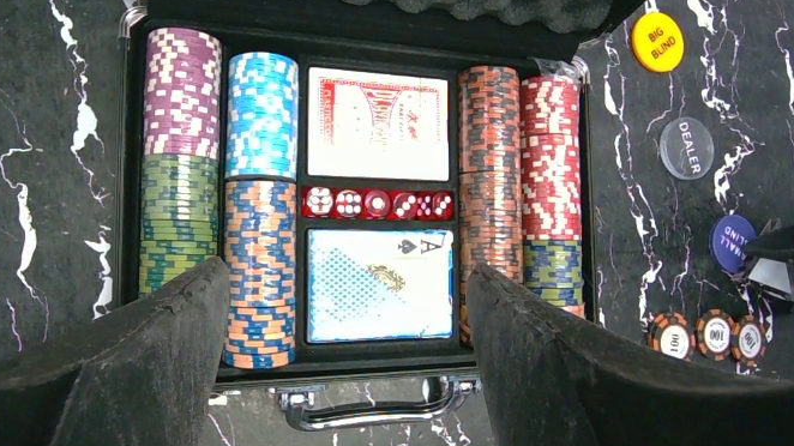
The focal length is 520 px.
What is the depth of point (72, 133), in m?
0.295
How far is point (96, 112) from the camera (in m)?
0.299
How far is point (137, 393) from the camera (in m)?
0.087
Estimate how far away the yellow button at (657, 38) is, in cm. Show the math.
True span ≈ 4.8 cm
Opposite edges: (657, 12), (657, 71)
Span in the image = 71 − 12 = 59 px
Depth = focal length × true span / span in the image = 520 × 4.8 / 59 = 42.3 cm
